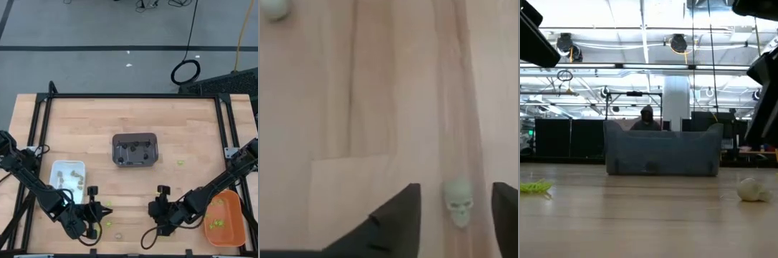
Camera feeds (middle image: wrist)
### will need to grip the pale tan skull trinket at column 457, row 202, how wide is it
15 mm

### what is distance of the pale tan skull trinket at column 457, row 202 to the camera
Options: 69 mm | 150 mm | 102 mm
150 mm

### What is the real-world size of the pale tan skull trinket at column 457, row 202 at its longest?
25 mm

